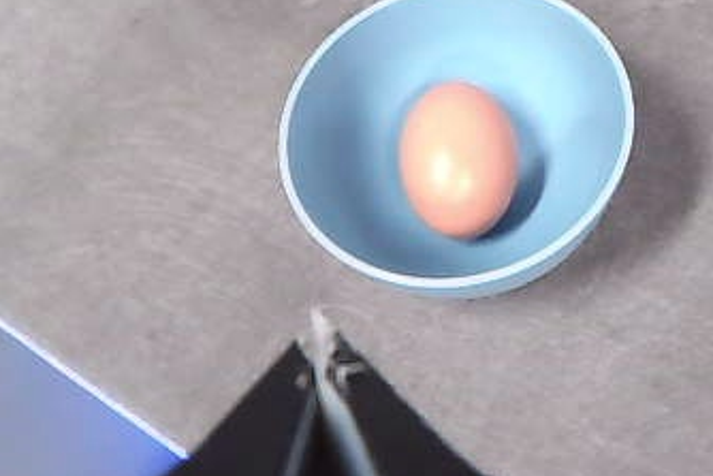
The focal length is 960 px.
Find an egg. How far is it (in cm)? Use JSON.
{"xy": [460, 146], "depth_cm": 34.1}
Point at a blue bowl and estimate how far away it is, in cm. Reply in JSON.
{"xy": [506, 39], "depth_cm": 36.0}
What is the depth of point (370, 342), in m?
0.358
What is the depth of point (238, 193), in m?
0.404
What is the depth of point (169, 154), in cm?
42.2
